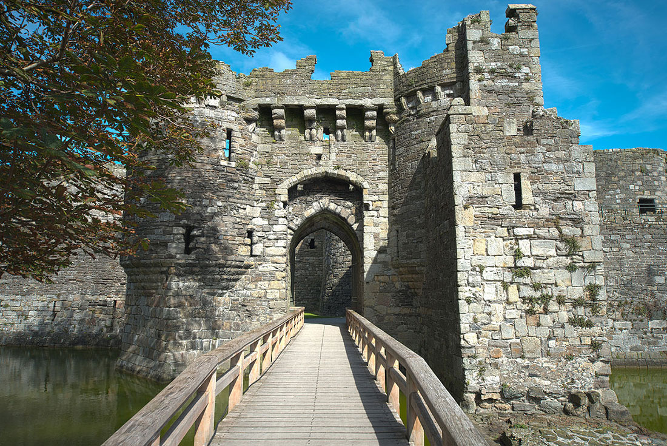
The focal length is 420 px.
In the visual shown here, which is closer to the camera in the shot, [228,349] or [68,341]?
[228,349]

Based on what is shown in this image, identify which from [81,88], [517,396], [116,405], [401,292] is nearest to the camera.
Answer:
[81,88]

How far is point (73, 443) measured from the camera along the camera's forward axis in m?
7.19

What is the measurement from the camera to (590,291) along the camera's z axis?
7219 mm

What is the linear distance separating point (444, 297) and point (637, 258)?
30.6ft

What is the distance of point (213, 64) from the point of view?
6.68 metres

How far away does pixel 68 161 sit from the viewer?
3.57 meters

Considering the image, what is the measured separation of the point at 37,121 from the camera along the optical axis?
155 inches

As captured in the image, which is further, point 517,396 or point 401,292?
point 401,292

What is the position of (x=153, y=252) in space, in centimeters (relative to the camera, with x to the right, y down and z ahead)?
(-428, 71, 1009)

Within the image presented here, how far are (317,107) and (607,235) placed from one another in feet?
33.7

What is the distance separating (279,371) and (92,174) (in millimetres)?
3963

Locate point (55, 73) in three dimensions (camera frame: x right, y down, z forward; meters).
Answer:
(-2.70, -1.45, 4.12)

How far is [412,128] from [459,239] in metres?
4.48

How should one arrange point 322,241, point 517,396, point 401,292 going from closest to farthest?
point 517,396, point 401,292, point 322,241

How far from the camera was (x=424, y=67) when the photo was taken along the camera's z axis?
10727mm

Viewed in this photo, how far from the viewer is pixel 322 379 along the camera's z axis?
228 inches

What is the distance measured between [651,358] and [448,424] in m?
14.2

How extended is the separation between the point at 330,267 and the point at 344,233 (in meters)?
8.75

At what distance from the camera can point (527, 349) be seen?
7066 mm

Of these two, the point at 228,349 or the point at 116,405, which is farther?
the point at 116,405

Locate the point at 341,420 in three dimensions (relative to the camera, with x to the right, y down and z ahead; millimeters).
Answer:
(74, 1917, 4109)

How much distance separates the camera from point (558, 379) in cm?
701
